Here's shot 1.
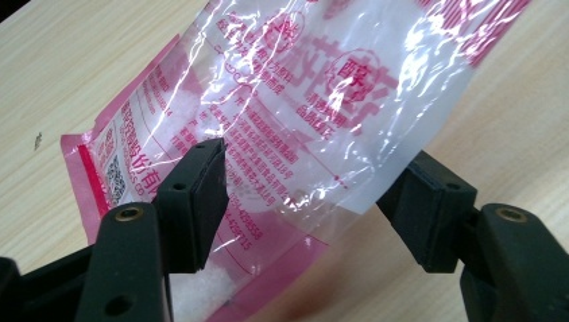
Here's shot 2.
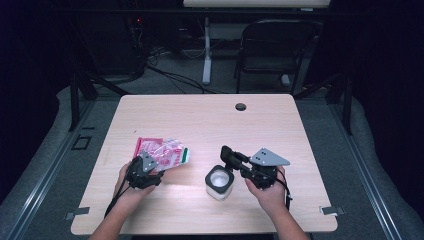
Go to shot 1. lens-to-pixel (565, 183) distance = 11.3 centimeters
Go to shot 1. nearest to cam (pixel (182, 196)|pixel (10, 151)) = pixel (182, 196)
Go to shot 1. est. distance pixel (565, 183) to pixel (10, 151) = 33.6 centimeters
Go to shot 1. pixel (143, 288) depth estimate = 4.7 centimeters
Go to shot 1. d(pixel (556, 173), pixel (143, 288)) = 14.9 centimeters
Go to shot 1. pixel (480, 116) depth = 13.3 centimeters
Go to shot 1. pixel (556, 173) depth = 11.6 centimeters
